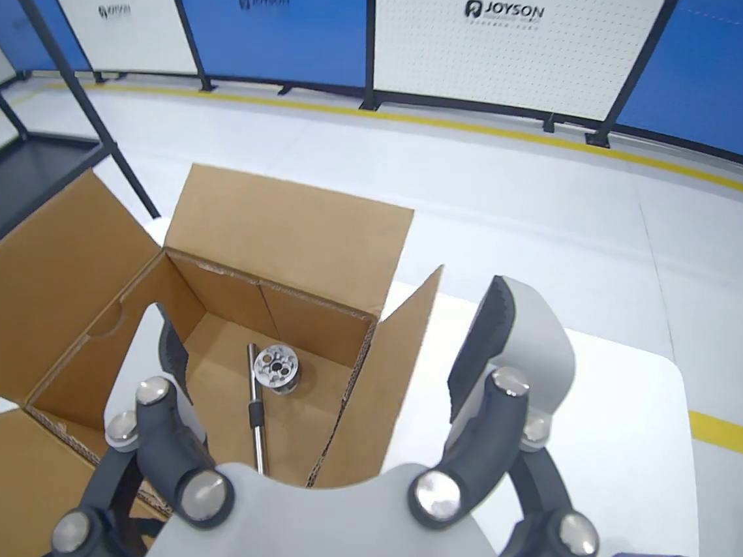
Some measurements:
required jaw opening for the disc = 6.4 cm.
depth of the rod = 41.6 cm.
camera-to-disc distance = 43.7 cm.
